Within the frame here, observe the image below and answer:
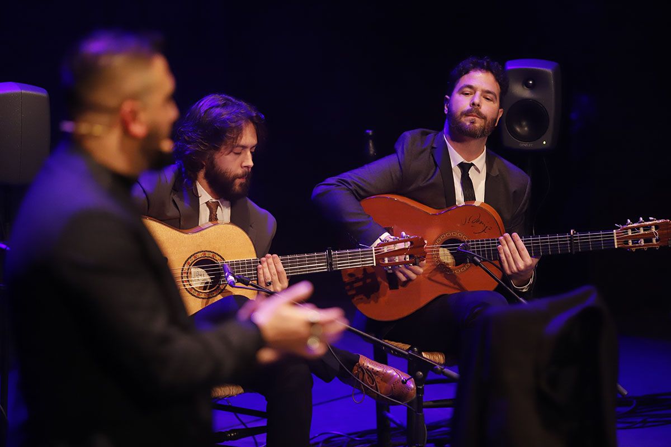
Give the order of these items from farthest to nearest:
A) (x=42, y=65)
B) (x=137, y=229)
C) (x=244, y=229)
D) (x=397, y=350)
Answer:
(x=42, y=65) > (x=244, y=229) > (x=397, y=350) > (x=137, y=229)

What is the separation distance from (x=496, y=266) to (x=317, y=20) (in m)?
4.21

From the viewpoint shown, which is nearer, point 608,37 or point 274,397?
point 274,397

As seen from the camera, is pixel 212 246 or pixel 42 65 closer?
pixel 212 246

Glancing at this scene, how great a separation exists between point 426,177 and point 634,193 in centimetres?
528

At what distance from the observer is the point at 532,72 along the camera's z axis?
8719 mm

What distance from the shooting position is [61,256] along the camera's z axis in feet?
8.68

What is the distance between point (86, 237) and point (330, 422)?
5.79 meters

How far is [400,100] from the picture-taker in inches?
449

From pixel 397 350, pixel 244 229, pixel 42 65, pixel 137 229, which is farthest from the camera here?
pixel 42 65

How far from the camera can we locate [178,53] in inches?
391

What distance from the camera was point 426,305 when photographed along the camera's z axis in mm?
7055

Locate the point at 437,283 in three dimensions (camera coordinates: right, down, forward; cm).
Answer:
(53, 31, 711)

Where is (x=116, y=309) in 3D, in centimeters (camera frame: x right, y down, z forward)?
(-43, 17, 267)

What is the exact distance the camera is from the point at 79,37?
9.25 m

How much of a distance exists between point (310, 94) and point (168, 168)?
4.32 metres

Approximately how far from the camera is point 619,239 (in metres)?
7.21

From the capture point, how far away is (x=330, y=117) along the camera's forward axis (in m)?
11.1

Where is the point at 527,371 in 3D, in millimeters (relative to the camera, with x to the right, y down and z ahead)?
(495, 383, 3539)

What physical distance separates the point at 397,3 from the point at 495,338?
799 cm

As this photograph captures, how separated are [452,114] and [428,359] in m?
2.49

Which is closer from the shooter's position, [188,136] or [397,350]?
[397,350]

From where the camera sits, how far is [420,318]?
6937 mm
